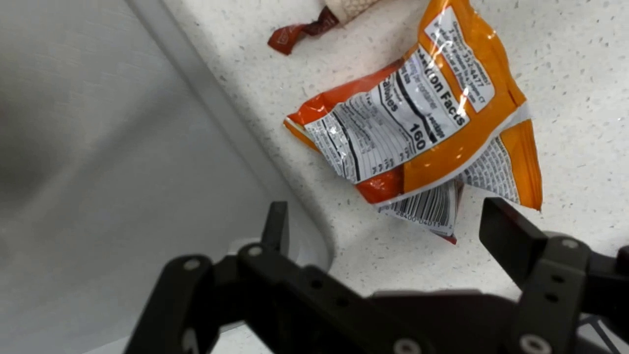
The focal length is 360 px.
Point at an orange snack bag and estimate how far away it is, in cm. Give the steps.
Pixel: (424, 124)
Endpoints: (366, 200), (514, 81)
Size in the image = √((514 - 366)² + (200 - 81)²) = 190 px
Actual size ≈ 8.0 cm
Depth = focal length · actual size / size in the image = 360 · 8.0 / 190 = 15.2 cm
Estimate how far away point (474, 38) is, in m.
0.136
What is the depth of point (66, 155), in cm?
21.9
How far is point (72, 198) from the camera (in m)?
0.235
